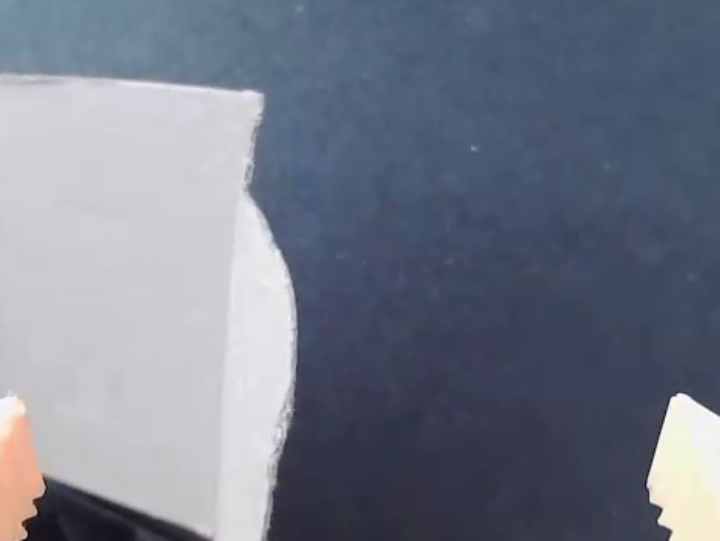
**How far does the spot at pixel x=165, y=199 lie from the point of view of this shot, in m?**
0.223 metres

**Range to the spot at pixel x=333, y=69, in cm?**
40.4 centimetres

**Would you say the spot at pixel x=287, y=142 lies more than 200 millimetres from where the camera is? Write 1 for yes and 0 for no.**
1

